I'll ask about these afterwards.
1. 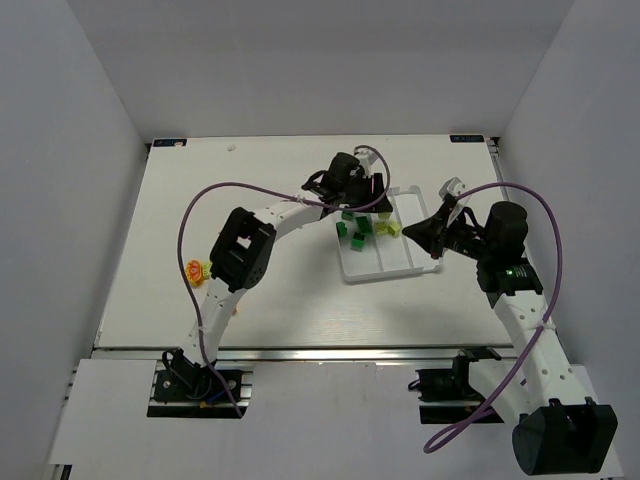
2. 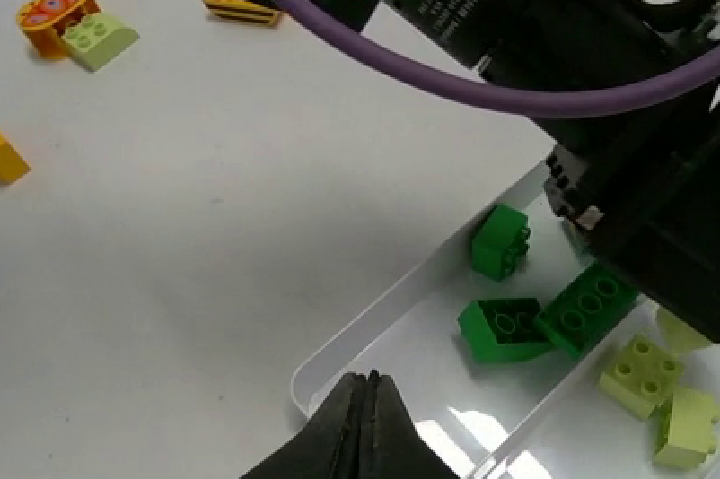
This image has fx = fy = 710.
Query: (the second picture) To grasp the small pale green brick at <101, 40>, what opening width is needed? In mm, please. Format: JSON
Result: {"result_mm": 48}
